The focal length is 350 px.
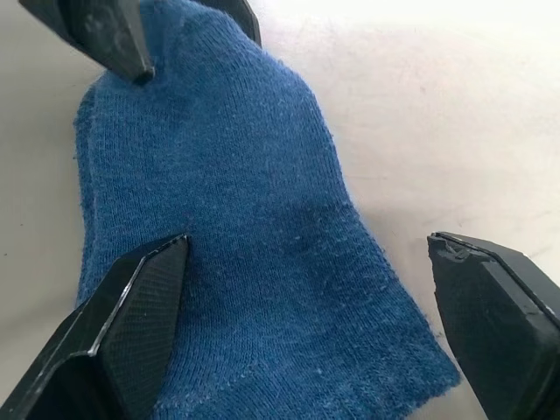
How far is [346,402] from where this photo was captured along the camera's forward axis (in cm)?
7.9

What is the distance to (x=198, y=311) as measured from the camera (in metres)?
0.09

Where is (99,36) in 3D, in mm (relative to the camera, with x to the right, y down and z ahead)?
(-41, -41, 80)

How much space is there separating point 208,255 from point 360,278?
0.138ft

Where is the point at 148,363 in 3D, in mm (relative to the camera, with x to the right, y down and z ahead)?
(-26, 32, 70)

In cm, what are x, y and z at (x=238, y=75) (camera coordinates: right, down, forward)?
(-1.1, -4.1, 10.5)

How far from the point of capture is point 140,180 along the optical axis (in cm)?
10.5

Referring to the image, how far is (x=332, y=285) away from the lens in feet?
0.30

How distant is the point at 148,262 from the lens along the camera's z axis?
2.89 inches

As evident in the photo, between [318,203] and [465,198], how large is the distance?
0.194 feet

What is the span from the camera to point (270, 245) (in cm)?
9.8

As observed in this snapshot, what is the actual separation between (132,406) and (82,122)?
3.54 inches

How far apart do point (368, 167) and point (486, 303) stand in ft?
0.21

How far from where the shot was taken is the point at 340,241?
0.10 metres

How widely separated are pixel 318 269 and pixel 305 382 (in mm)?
28

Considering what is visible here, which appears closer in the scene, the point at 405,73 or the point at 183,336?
the point at 183,336

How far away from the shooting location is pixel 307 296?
94mm

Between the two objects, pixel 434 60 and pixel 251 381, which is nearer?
pixel 251 381

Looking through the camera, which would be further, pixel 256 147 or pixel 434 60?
pixel 434 60

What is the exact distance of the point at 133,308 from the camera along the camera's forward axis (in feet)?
0.22
